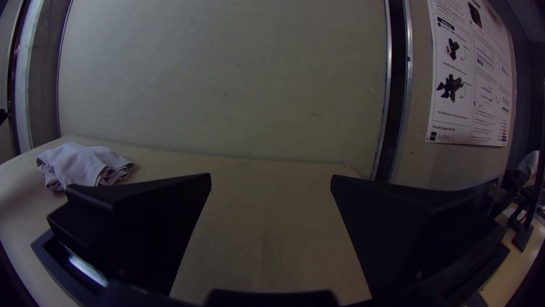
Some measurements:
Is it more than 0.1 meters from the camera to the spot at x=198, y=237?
Yes.
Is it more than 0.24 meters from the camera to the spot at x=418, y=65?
Yes.
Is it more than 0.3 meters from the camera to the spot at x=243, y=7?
Yes.
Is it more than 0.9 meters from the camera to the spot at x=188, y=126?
No.
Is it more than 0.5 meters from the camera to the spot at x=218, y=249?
No.
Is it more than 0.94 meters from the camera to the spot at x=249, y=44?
No.
